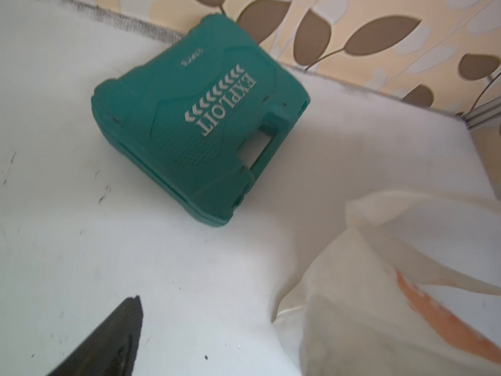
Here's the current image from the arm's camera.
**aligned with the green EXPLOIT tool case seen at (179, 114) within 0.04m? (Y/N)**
N.

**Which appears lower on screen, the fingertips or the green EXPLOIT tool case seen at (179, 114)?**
The fingertips.

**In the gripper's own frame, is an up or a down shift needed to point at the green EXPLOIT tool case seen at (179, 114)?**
Up.

